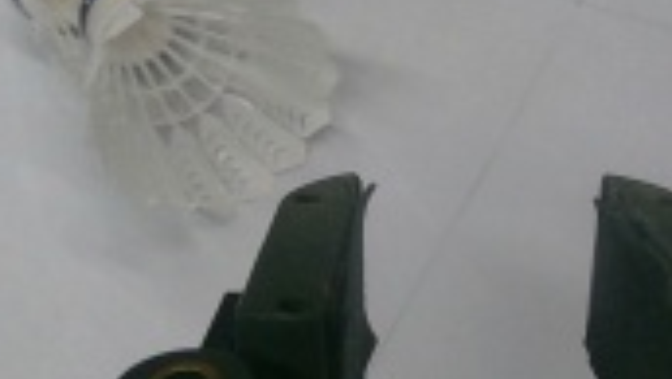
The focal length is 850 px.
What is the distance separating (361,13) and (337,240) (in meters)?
0.173

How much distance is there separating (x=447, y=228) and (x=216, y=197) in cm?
6.3

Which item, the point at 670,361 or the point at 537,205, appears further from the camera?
the point at 537,205

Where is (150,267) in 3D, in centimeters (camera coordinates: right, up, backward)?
(-4.7, -2.0, -22.5)

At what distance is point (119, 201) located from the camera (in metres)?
0.238

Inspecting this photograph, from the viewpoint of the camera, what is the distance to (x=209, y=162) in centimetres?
23.8

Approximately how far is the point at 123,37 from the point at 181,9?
20mm

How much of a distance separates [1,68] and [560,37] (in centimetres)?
17.2

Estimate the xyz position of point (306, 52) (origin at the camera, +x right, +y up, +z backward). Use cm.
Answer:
(-0.8, 3.9, -25.0)

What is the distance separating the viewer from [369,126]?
231 millimetres

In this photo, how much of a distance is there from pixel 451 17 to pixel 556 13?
3.0 centimetres

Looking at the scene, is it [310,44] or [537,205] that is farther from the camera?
[310,44]

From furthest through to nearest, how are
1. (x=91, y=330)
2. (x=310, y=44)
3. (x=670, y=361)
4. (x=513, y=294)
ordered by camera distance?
(x=310, y=44), (x=91, y=330), (x=513, y=294), (x=670, y=361)

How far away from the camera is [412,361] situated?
193mm

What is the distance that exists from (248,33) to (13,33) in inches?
3.19

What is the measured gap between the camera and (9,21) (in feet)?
0.944

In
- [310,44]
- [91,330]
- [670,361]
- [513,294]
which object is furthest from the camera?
[310,44]

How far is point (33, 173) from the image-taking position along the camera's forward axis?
251 mm

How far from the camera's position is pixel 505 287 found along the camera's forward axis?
19.7 centimetres

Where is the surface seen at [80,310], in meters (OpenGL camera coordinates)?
(-0.065, -0.031, -0.223)

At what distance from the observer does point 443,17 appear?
0.804 feet

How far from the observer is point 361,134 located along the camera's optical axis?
230mm

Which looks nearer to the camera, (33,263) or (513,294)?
(513,294)
